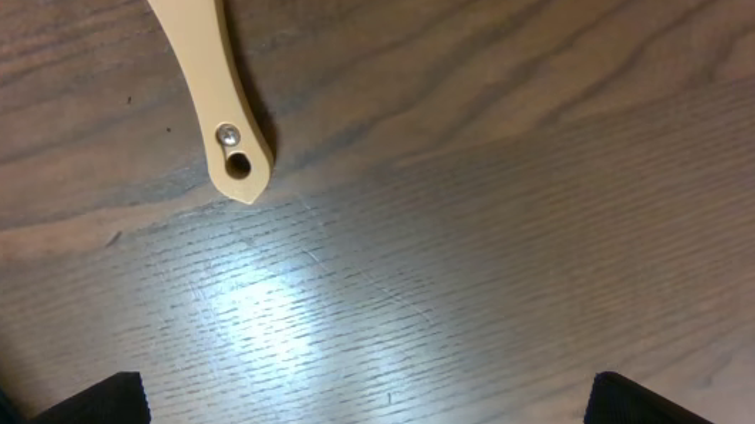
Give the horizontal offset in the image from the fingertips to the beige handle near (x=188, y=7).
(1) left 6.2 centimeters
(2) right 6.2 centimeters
1
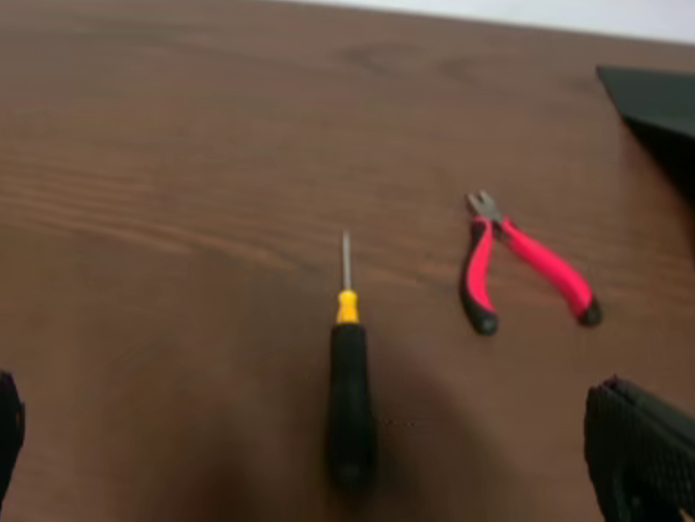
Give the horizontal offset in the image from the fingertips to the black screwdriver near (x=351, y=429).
right 2.0 centimeters
